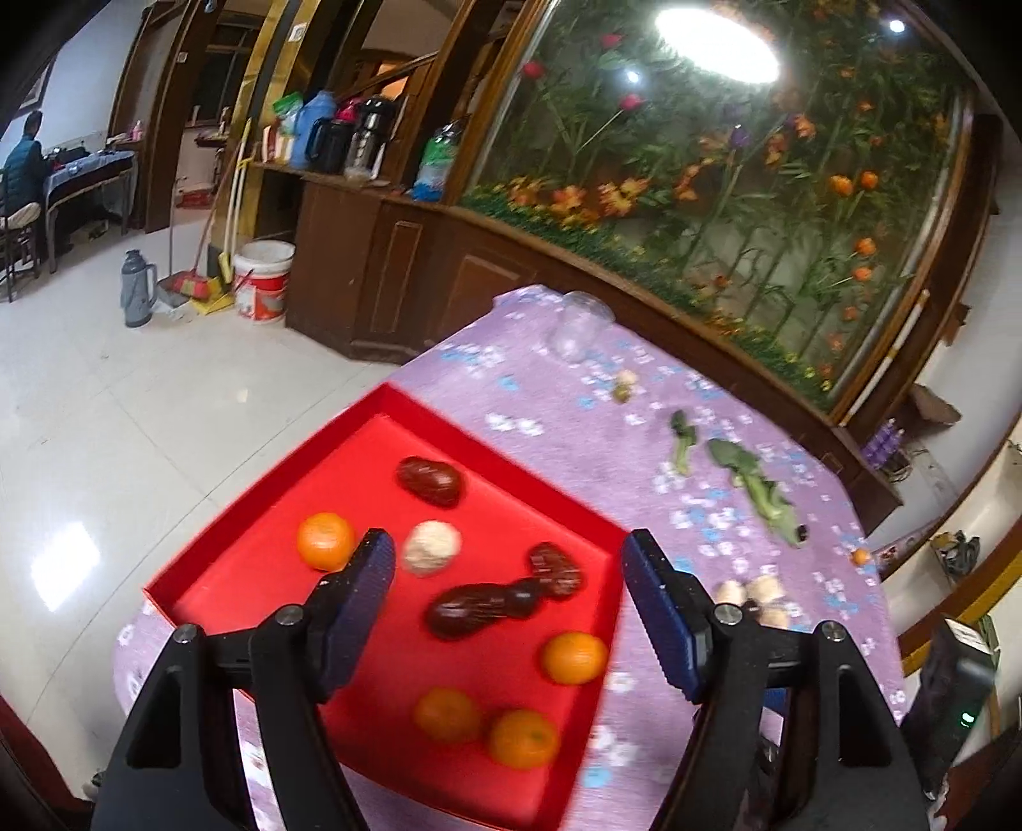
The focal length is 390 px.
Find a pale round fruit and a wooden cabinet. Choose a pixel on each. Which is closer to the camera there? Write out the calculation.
Pale round fruit: pixel (433, 547), depth ≈ 21.6 cm
Wooden cabinet: pixel (409, 250), depth ≈ 136.8 cm
Depths: 21.6 < 136.8
Answer: pale round fruit
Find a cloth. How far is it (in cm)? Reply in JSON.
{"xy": [575, 410], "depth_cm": 46.7}
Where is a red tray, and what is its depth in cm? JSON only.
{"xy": [511, 477], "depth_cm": 30.1}
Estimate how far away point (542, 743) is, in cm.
15.2
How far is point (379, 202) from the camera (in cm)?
117.9
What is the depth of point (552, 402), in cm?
45.9
